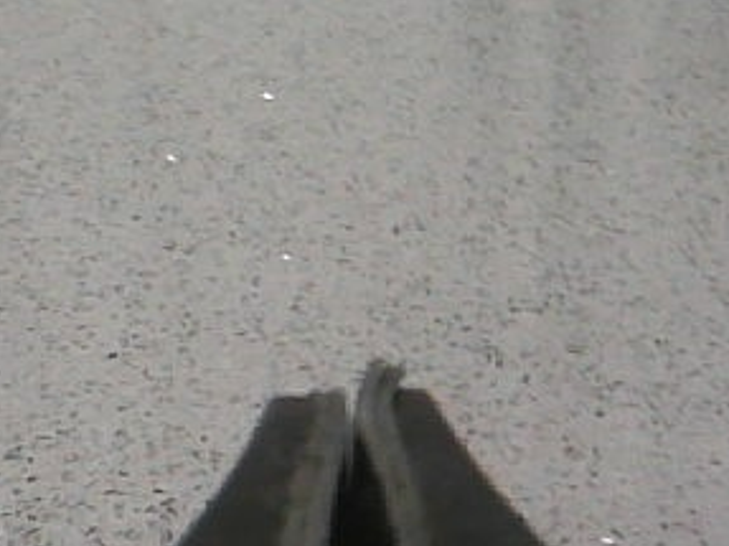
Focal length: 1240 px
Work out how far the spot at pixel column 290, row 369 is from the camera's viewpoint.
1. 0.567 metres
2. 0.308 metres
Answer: 2.
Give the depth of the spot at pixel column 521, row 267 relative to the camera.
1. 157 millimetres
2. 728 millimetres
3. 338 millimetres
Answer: 3.
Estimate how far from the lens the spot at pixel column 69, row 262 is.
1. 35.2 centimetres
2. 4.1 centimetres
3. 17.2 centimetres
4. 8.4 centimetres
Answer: 1.
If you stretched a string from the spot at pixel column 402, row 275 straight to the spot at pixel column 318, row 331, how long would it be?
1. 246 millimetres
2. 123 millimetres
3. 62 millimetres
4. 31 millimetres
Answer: 4.
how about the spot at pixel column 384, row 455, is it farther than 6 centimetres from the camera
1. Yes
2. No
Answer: 1.
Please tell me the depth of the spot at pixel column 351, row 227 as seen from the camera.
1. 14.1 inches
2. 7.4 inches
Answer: 1.
